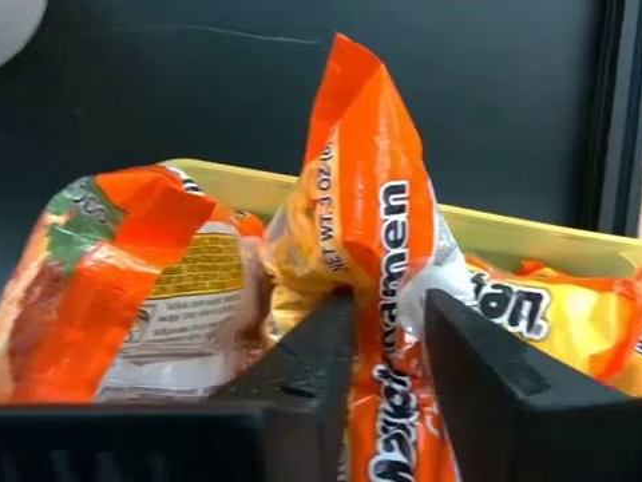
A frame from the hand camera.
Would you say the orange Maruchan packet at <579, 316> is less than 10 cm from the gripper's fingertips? yes
